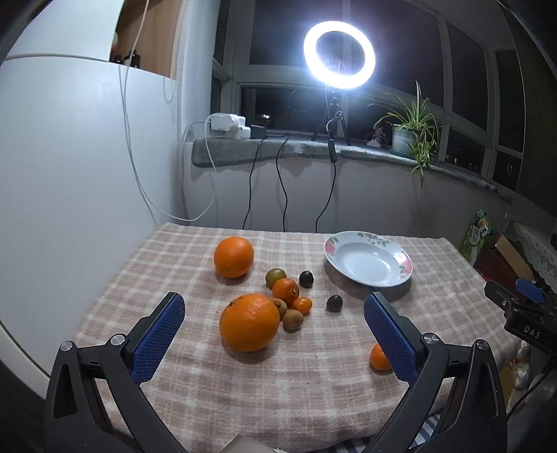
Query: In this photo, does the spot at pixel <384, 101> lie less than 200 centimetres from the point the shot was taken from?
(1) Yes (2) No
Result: (1)
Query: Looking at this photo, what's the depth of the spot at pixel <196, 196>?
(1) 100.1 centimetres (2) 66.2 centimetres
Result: (2)
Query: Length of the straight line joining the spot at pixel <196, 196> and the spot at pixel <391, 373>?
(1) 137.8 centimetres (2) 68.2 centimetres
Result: (2)
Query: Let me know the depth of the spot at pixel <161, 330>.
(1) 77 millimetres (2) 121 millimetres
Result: (1)
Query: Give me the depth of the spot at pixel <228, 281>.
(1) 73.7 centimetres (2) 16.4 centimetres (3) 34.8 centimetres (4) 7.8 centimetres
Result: (3)
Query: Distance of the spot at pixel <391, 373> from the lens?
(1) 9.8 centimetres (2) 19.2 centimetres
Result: (2)
